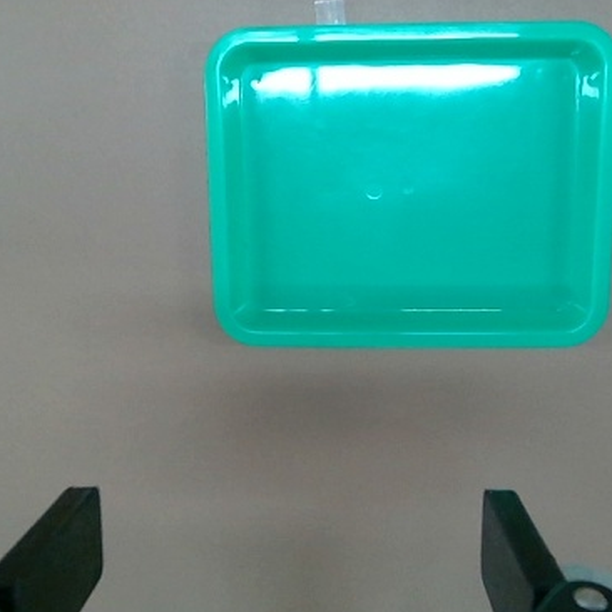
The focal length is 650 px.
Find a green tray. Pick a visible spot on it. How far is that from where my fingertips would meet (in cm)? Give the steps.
Where the fingertips would meet: at (293, 504), depth ≈ 16.4 cm
Green tray: at (413, 186), depth ≈ 55.6 cm
Ahead = object depth - fingertip depth = 55.6 - 16.4 = 39.2 cm
Right of the fingertips ≈ 7.8 cm
Down from the fingertips ≈ -12.5 cm
Distance = √(ahead² + right² + down²) = √(39.2² + 7.8² + (-12.5)²) = 41.9 cm
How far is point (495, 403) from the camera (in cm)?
59.2
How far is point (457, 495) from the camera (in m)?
0.612
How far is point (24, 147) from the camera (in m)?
0.570
